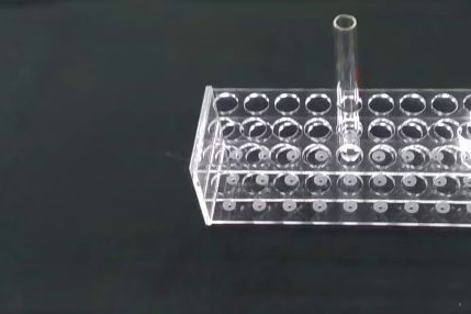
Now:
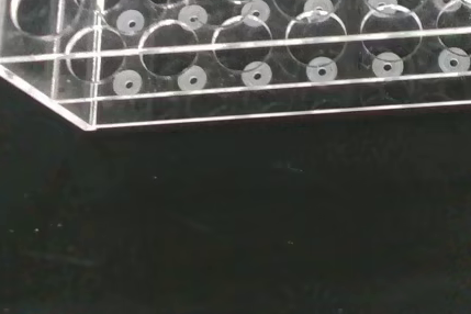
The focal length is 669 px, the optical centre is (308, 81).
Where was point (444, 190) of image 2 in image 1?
[371, 262]
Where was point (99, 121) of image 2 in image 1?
[213, 219]
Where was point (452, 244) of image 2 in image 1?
[373, 285]
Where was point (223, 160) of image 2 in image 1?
[269, 242]
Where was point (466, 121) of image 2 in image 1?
[384, 233]
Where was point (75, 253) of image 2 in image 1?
[196, 277]
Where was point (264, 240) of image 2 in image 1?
[285, 278]
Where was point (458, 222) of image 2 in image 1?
[376, 276]
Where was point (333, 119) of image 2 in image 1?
[322, 228]
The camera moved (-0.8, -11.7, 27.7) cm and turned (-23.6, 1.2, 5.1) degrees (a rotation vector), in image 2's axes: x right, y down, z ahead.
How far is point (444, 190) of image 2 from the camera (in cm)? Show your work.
Same point in image 1: (371, 262)
Lens distortion: small
With the camera's turn undone = (371, 262) rotated by (23.6, -1.2, -5.1) degrees = (359, -24)
Shift in y = -24 − 190 = -214 px
Pixels from centre = -24 − 81 = -105 px
Depth = (focal length × move down − pixels from centre × move ahead) ÷ shift = (669 × (-11.7) − (-105) × 27.7) ÷ (-214) = (-7827.3 − (-2908.5)) ÷ (-214) = -4918.8 ÷ (-214) = 23.0 cm
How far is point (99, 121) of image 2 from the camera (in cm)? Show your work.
Same point in image 1: (213, 219)
Lens distortion: small
With the camera's turn undone = (213, 219) rotated by (23.6, -1.2, -5.1) degrees = (199, -51)
Shift in y = -51 − 121 = -172 px
Pixels from centre = -51 − 81 = -132 px
Depth = (focal length × move down − pixels from centre × move ahead) ÷ shift = (669 × (-11.7) − (-132) × 27.7) ÷ (-172) = (-7827.3 − (-3656.4)) ÷ (-172) = -4170.9 ÷ (-172) = 24.2 cm
